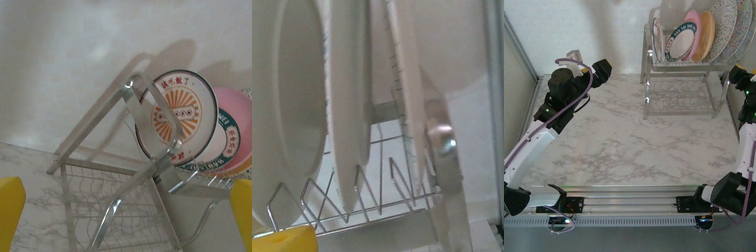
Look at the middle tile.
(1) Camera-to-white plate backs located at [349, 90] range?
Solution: 14.7 centimeters
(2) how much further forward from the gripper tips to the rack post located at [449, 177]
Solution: 10.6 centimeters
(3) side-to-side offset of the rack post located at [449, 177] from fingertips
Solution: 2.8 centimeters to the right
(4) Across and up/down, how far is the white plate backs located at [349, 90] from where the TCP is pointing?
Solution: 3.7 centimeters to the left, then 3.5 centimeters up
